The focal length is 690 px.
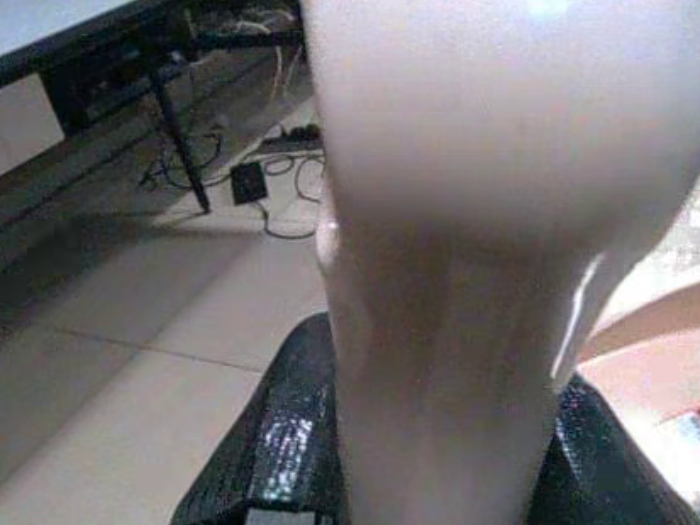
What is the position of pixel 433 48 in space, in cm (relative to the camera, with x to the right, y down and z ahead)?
(0.7, -1.7, 5.6)

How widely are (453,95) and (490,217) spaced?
0.011 m

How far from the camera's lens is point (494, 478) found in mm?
59

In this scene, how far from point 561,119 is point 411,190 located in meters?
0.014

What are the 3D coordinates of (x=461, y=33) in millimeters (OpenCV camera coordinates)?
(9, -18, 55)

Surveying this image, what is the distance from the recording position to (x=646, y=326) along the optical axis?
591 millimetres

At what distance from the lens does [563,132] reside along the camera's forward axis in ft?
0.184

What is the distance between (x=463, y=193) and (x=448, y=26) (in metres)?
0.013

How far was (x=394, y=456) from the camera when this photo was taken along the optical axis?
0.059m

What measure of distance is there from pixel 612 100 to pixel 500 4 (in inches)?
0.47

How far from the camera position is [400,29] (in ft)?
0.185

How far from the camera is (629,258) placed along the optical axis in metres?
0.068

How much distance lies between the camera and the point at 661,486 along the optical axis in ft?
0.210

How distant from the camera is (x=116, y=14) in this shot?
817mm

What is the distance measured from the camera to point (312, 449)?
6.4 centimetres

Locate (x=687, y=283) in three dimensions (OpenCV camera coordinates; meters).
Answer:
(0.280, 0.018, 0.566)
